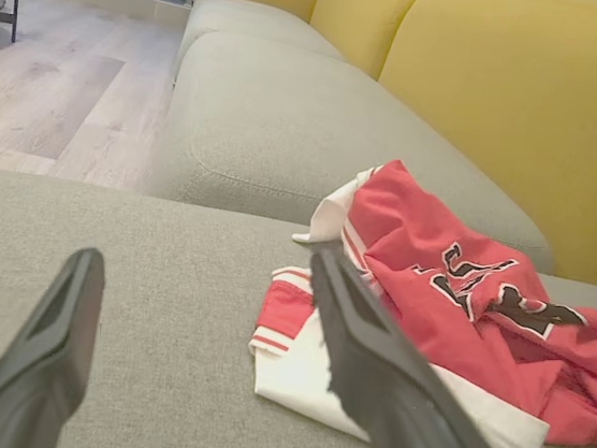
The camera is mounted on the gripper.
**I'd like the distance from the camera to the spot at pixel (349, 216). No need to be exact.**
44 cm

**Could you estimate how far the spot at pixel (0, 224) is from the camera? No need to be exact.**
35 cm

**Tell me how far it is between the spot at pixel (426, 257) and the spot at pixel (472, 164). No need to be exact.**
63 cm

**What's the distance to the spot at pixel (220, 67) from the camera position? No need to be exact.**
106 cm

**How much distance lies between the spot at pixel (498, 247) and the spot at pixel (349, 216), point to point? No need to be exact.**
12 cm

